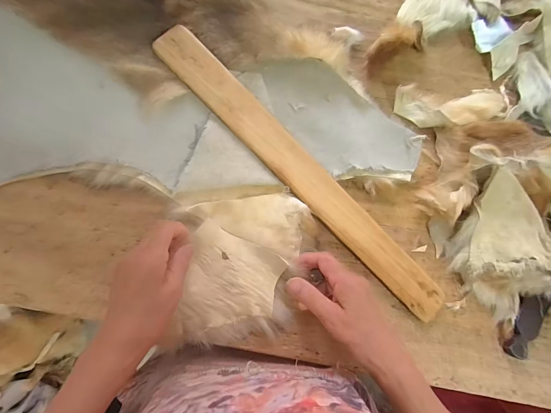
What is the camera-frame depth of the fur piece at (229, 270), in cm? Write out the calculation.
Opposite edges: (170, 217), (313, 218)
True span parallel to the image plane ~ 17.0 cm
Span in the image = sqrt((313 - 170)**2 + (218 - 217)**2) = 143 px
Focal length ~ 300 px
Depth = focal length * true span / span in the image = 300 * 17.0 / 143 = 35.7 cm
